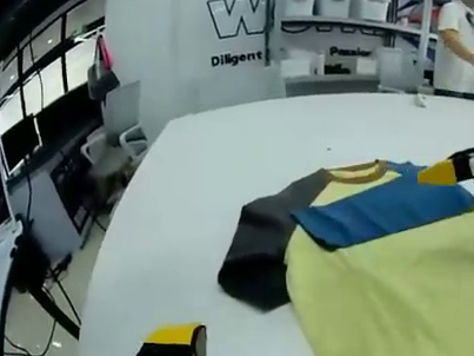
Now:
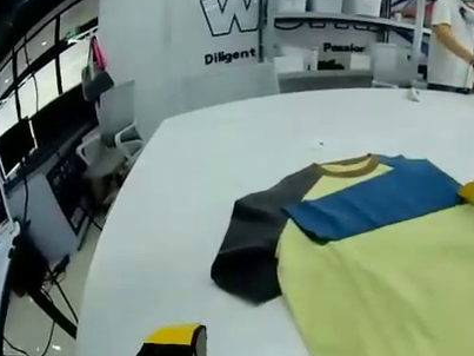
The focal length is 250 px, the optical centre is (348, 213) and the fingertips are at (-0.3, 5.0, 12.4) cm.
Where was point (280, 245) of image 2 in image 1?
[289, 252]
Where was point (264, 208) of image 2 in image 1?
[271, 213]
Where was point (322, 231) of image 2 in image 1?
[331, 238]
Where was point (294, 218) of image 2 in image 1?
[303, 224]
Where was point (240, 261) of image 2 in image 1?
[248, 267]
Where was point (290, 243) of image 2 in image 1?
[299, 250]
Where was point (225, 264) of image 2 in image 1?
[232, 270]
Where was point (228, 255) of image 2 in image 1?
[236, 261]
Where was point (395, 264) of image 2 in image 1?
[403, 272]
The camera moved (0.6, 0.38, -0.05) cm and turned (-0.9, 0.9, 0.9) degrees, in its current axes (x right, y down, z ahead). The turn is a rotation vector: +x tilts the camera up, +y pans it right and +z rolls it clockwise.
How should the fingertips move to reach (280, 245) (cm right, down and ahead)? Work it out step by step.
In image 1: (289, 252)
Lens distortion: small
Corrected for the turn = (289, 252) rotated by (0.9, -0.9, -0.9) degrees = (286, 249)
Disparity in x = 286 − 280 = 6 px, too small to triangulate
Depth by eye ≈ 28.3 cm
Right of the camera ≈ -7.9 cm
Down from the camera ≈ 3.7 cm
From the fingertips = (right, down, depth) − fingertips = (-7.9, 3.7, 28.3) − (-0.3, 5.0, 12.4) = (-7.6, -1.3, 15.9) cm
Between the fingers? no
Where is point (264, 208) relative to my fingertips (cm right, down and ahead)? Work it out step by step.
In image 1: (271, 213)
Lens distortion: small
Corrected for the turn = (271, 213) rotated by (0.9, -0.9, -0.9) degrees = (267, 210)
Disparity in x = 267 − 264 = 3 px, too small to triangulate
Depth by eye ≈ 32.7 cm
Right of the camera ≈ -11.4 cm
Down from the camera ≈ -0.8 cm
From the fingertips = (right, down, depth) − fingertips = (-11.4, -0.8, 32.7) − (-0.3, 5.0, 12.4) = (-11.1, -5.8, 20.3) cm
Between the fingers? no
